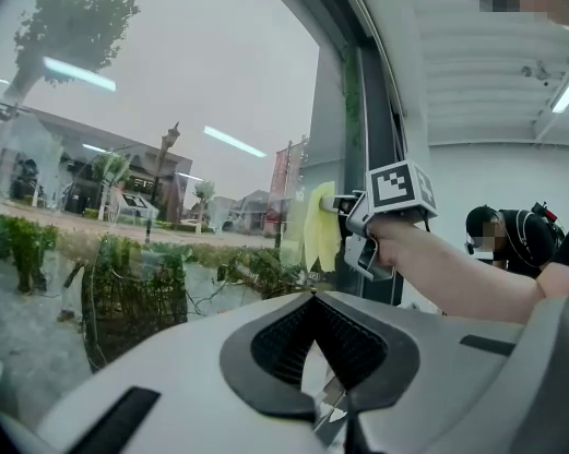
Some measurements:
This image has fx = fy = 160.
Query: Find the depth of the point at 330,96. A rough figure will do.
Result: The depth is 63 cm.
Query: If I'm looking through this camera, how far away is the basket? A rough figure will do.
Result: This photo doesn't show any basket.
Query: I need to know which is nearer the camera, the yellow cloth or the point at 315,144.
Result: The yellow cloth, I think.
